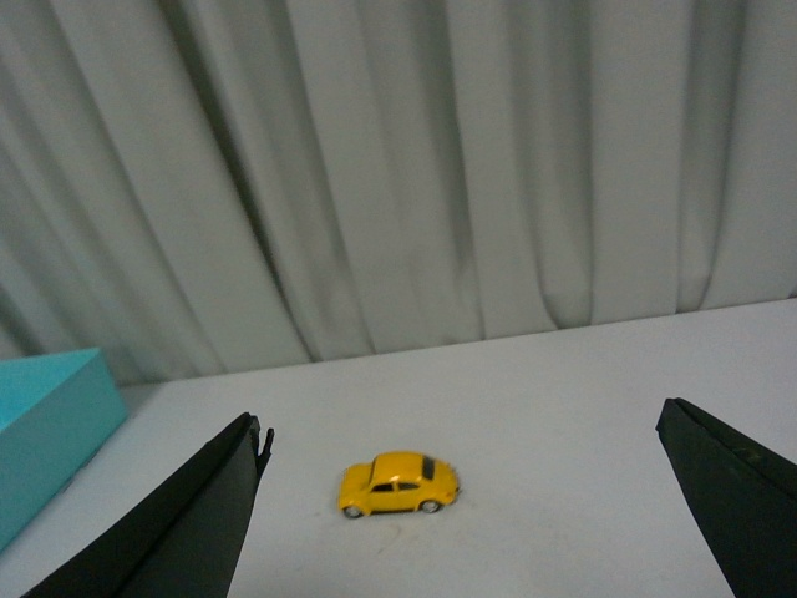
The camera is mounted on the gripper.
Operator: If you guide a person facing the camera toward the teal box at (62, 408) by clock directions, with 12 straight ahead, is it closer to 3 o'clock or 9 o'clock?
Robot: 3 o'clock
Operator: Splitting the image down the middle, would the left piece hold less or more of the teal box at (62, 408) than the right piece?
Robot: more
